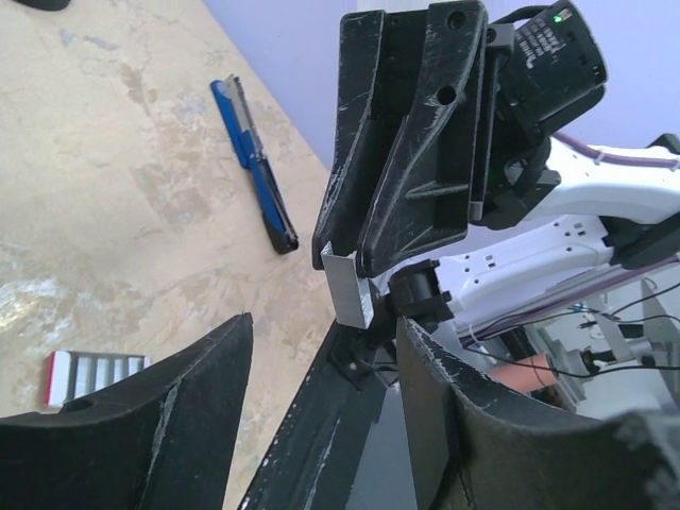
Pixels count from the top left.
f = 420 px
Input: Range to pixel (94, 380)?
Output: 30.7 cm
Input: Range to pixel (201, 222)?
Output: 47.1 cm
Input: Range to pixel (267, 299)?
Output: 50.0 cm
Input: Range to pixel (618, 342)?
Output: 81.4 cm
